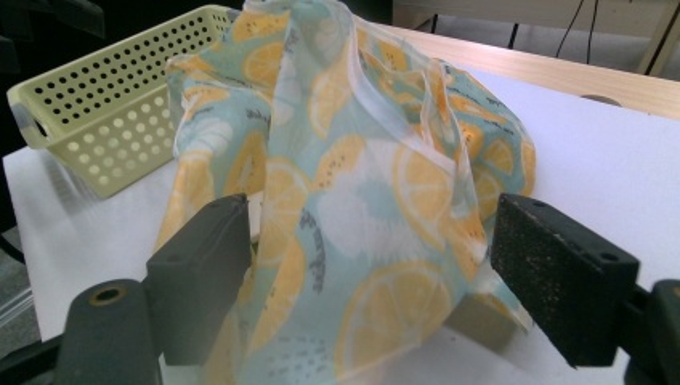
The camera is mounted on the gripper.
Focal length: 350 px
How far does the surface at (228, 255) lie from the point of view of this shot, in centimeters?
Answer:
About 8.1 cm from the camera.
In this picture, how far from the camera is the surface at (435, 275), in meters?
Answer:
Roughly 0.112 m from the viewpoint.
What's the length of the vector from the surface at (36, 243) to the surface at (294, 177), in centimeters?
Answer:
It's about 34.0 cm.
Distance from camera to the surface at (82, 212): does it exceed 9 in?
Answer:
yep
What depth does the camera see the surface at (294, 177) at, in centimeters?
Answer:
The surface at (294, 177) sits about 16.5 cm away.
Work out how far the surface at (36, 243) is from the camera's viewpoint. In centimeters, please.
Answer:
It's roughly 34.5 cm from the lens.
